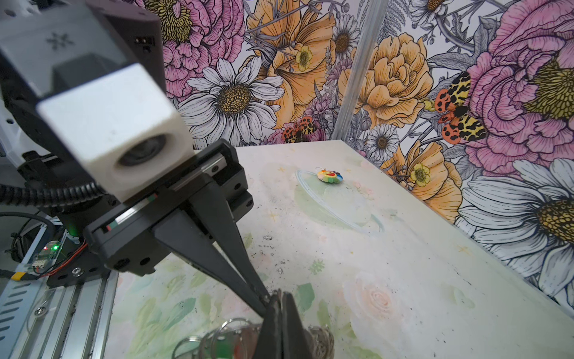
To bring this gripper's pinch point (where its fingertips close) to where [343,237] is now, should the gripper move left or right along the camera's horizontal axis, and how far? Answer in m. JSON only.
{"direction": "right", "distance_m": 0.135}

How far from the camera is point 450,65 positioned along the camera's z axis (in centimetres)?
50.2

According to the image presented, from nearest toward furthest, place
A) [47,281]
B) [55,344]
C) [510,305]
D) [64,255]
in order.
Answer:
[55,344]
[47,281]
[64,255]
[510,305]

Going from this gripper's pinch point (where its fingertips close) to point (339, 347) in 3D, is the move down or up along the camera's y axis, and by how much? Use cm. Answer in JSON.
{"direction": "down", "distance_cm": 15.1}

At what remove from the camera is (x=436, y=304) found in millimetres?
343

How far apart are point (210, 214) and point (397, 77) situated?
0.734 meters

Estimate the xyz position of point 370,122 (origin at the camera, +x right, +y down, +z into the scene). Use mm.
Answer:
(332, -234, 744)

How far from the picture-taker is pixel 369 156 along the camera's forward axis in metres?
0.768

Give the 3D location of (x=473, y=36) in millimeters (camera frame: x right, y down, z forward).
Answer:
(437, -328, 458)

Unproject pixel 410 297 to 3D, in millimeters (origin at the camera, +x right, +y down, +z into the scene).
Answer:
(223, 173, 346)

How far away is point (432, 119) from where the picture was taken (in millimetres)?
555

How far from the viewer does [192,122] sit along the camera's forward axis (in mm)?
617

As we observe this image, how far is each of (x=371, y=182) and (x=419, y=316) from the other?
0.361m

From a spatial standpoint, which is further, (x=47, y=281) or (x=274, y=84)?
(x=274, y=84)

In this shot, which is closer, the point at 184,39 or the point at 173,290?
the point at 173,290

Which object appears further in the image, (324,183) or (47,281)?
(324,183)

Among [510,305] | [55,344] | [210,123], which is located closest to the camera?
[55,344]

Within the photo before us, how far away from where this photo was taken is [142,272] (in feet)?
0.447

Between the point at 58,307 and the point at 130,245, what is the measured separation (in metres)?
0.286

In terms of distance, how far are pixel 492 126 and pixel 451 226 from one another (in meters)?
0.230

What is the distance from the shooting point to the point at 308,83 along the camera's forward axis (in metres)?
0.699

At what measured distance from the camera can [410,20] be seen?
572 mm

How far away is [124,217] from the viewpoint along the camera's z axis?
121 mm

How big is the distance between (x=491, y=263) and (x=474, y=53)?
1.447ft

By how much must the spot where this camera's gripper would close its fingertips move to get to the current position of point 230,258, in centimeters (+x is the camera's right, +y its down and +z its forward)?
(-3.0, -1.2, 2.7)

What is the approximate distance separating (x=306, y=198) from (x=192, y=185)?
39.7 centimetres

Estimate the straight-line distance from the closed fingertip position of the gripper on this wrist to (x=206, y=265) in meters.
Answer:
0.048
